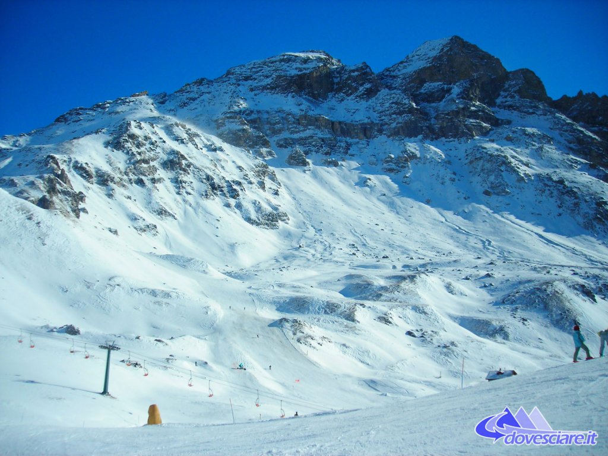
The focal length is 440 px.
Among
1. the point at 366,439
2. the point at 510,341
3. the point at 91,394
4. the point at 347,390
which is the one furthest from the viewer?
the point at 510,341

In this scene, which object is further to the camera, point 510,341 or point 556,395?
point 510,341

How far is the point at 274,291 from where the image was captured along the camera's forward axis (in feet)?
167

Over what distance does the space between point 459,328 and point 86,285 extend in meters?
38.2

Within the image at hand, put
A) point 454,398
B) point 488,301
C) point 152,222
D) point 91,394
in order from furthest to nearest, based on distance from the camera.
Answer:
point 152,222 → point 488,301 → point 91,394 → point 454,398

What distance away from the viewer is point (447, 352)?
135 ft

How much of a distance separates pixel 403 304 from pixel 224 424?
39641mm

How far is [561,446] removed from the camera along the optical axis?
6902 mm

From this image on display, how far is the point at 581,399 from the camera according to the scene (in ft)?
28.6

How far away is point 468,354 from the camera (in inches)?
1615

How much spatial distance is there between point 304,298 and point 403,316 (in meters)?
11.1

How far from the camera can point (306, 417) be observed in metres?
13.3

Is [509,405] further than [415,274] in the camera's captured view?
No

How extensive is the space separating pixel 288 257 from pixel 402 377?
45.5m

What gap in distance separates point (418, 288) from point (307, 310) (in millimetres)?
17720

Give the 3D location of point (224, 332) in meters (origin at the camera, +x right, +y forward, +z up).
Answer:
(-6.73, 37.06, -8.89)

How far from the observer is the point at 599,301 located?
56688 mm

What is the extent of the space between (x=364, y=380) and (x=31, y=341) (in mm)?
22615

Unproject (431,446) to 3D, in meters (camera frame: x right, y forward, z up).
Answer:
(2.22, 7.57, -3.79)

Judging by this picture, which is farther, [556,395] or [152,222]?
[152,222]

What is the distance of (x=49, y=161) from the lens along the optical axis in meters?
70.4

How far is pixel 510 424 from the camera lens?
26.9ft

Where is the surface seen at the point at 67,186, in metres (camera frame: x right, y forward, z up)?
(-35.28, 65.12, 6.15)
